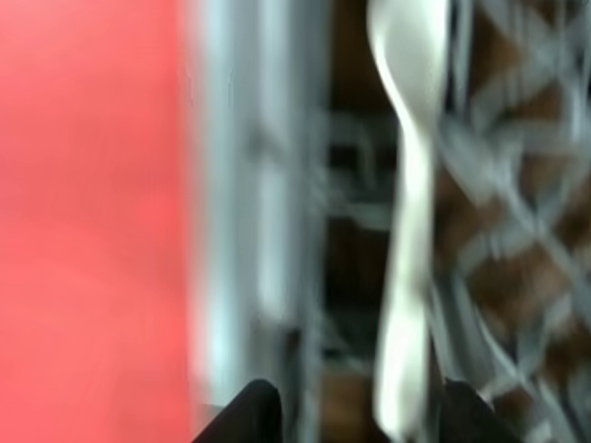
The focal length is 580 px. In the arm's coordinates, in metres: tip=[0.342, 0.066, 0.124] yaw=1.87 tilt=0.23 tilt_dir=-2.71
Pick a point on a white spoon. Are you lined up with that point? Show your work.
White spoon: at (411, 146)
Spot straight below the gripper: (368, 227)
Offset right in the image ≈ 0.013 m
Offset up in the image ≈ 0.034 m
Image right, in the arm's axes = (cos(yaw), sin(yaw)) = (cos(1.87), sin(1.87)) = (-0.295, 0.956)
Image up, in the arm's axes = (-sin(yaw), cos(yaw)) = (-0.956, -0.295)
Move = offset right × image right + offset up × image up = 0.013 × (-0.295, 0.956) + 0.034 × (-0.956, -0.295) = (-0.036, 0.002) m
New position = tip + move = (0.342, 0.066) + (-0.036, 0.002) = (0.306, 0.068) m
Length of the move = √((-0.036)² + 0.002²) = 0.036 m
Lined up (within 0.02 m)? 0.036 ≥ 0.02, so no
